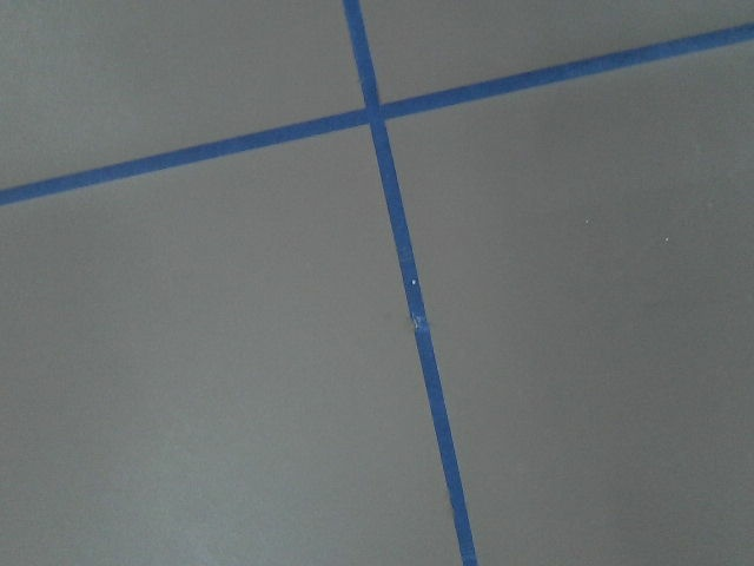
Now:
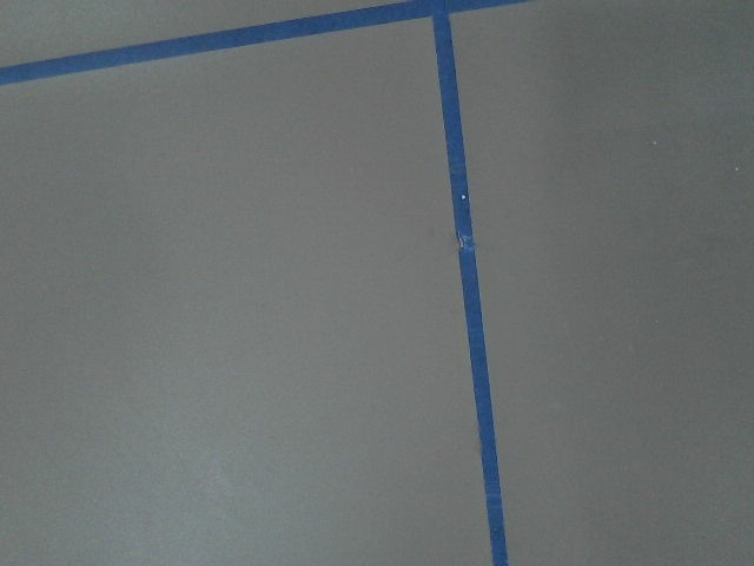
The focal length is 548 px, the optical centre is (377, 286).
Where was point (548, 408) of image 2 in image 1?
[511, 471]
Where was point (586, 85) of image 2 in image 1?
[516, 173]
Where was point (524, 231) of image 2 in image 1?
[473, 309]
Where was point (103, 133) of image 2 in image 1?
[77, 248]
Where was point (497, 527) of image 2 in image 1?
out of view
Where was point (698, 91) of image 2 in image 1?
[620, 171]
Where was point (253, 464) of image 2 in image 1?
[239, 543]
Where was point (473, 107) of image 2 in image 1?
[414, 201]
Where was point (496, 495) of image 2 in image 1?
[471, 557]
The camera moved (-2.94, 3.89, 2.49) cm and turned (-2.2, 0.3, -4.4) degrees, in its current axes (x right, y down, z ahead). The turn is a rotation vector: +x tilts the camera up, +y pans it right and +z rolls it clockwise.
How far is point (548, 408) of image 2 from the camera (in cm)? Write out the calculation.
Same point in image 1: (511, 471)
Lens distortion: small
Without the rotation = (511, 471) rotated by (2.2, -0.3, 4.4) degrees = (493, 457)
Parallax in x = 493 - 548 = -55 px
Pixels from centre = 493 - 377 = 116 px
Depth = (focal length × move right - pixels from centre × move ahead) / parallax = (548 × (-2.94) - 116 × 2.49) / (-55) = (-1611.12 - 288.84) / (-55) = -1899.96 / (-55) = 34.5 cm
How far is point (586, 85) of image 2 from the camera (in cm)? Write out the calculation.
Same point in image 1: (516, 173)
Lens distortion: small
Without the rotation = (516, 173) rotated by (2.2, -0.3, 4.4) degrees = (523, 162)
Parallax in y = 162 - 85 = 77 px
Pixels from centre = 162 - 286 = -124 px
Depth = (focal length × move down - pixels from centre × move ahead) / parallax = (548 × 3.89 - (-124) × 2.49) / 77 = (2131.72 - (-308.76)) / 77 = 2440.48 / 77 = 31.7 cm
